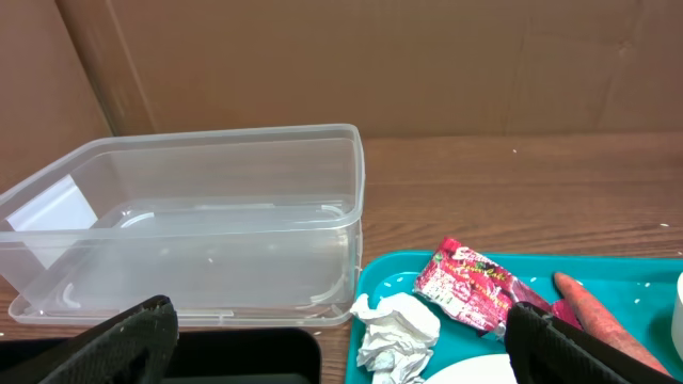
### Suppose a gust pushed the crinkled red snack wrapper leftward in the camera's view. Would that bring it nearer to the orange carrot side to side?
No

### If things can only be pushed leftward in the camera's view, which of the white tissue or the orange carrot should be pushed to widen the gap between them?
The white tissue

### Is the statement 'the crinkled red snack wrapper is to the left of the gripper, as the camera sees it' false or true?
False

